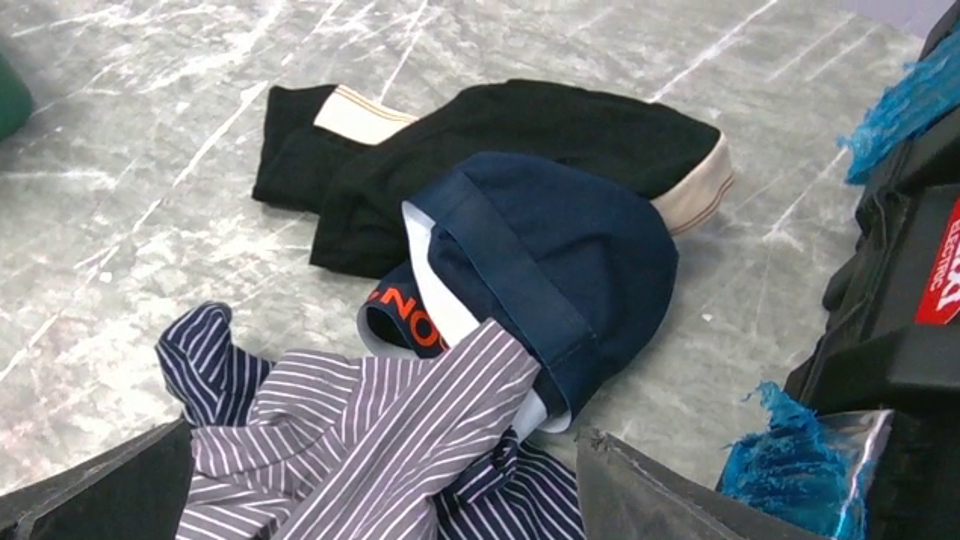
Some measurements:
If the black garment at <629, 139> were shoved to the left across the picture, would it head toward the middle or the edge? The middle
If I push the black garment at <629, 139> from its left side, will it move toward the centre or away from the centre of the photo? Away from the centre
